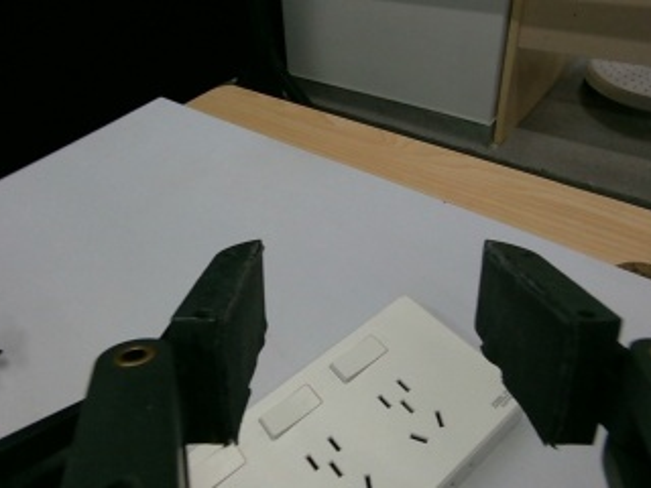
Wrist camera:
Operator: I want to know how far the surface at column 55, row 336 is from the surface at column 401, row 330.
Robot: around 23.2 cm
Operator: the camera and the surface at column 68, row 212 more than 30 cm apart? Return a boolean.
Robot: true
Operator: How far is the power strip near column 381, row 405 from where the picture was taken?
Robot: around 21.2 cm
